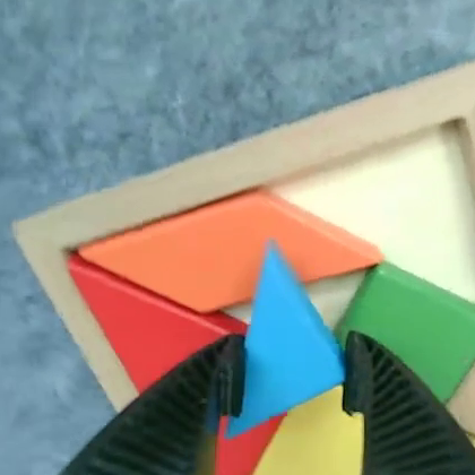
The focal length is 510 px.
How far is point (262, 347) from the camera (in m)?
0.12
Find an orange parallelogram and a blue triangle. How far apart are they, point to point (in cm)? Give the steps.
Orange parallelogram: at (208, 248), depth ≈ 12.9 cm
Blue triangle: at (285, 328), depth ≈ 11.9 cm
Difference in the image plane ≈ 2.7 cm
Depth difference = 12.9 - 11.9 = 1.0 cm
Total distance = sqrt(difference in the image plane^2 + depth difference^2) = sqrt(2.7^2 + 1.0^2) = 2.9 cm
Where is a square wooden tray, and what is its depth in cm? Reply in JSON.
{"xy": [255, 164], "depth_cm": 12.3}
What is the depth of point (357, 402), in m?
0.10
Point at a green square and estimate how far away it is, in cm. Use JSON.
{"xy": [423, 320], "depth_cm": 13.5}
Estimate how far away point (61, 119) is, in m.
0.13
